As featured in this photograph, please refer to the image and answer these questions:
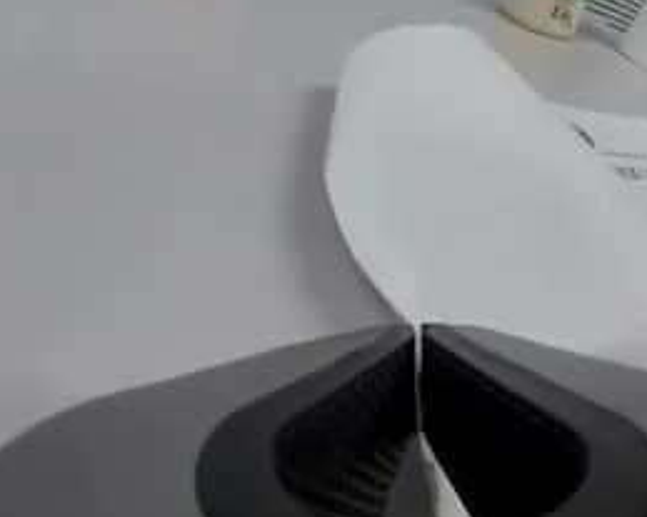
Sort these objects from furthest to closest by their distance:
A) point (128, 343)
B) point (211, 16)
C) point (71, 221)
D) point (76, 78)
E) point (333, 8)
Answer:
point (333, 8) > point (211, 16) > point (76, 78) > point (71, 221) > point (128, 343)

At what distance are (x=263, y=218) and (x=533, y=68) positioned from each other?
328mm

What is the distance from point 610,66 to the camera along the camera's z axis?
0.39m

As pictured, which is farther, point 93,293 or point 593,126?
point 593,126

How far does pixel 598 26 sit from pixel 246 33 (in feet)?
2.69

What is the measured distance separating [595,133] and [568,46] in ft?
1.00

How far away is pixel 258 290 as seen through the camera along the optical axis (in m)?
0.15

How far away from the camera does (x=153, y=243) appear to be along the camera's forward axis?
0.500 feet

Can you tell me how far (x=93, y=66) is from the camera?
0.676 ft

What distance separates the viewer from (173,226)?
0.16 metres

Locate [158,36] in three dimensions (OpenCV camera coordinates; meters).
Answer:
(-0.125, -0.146, 0.234)

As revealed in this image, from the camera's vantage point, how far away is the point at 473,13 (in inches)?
15.58

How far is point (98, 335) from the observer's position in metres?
0.13

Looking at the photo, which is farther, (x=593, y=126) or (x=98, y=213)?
(x=593, y=126)

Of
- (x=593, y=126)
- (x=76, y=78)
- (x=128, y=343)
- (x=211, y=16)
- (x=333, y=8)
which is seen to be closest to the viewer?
(x=128, y=343)

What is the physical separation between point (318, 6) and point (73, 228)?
0.29 meters

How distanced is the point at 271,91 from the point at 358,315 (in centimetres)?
14.7

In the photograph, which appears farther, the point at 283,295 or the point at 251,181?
the point at 251,181

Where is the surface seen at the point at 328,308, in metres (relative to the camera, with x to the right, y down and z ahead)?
(0.002, 0.019, 0.147)

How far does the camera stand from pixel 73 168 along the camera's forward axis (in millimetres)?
165

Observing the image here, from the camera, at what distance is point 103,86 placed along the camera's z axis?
0.20 m

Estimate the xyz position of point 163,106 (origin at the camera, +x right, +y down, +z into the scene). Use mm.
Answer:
(-91, -78, 195)

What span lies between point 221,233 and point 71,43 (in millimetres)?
192
